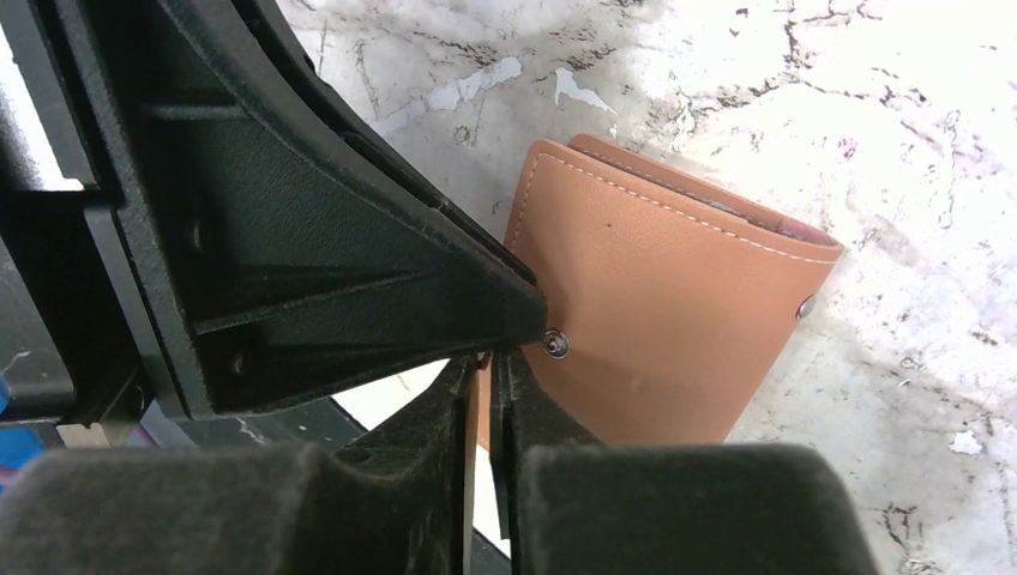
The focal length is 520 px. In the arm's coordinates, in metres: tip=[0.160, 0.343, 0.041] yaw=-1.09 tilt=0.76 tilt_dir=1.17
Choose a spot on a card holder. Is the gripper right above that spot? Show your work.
Card holder: at (679, 270)
Going straight down, the gripper lands at: (536, 322)
Gap right in the image ~ 0.048 m
Gap up in the image ~ 0.030 m
Image right, in the arm's axes = (cos(yaw), sin(yaw)) = (cos(-1.09), sin(-1.09)) = (0.462, -0.887)
Image up, in the arm's axes = (-sin(yaw), cos(yaw)) = (0.887, 0.462)
Move = gap right * image right + gap up * image up = 0.048 * (0.462, -0.887) + 0.030 * (0.887, 0.462) = (0.049, -0.029) m
Goal = tip + move = (0.160, 0.343) + (0.049, -0.029) = (0.209, 0.314) m
Distance to move = sqrt(0.049**2 + (-0.029)**2) = 0.057 m
Lined up (within 0.02 m)? 0.057 >= 0.02, so no
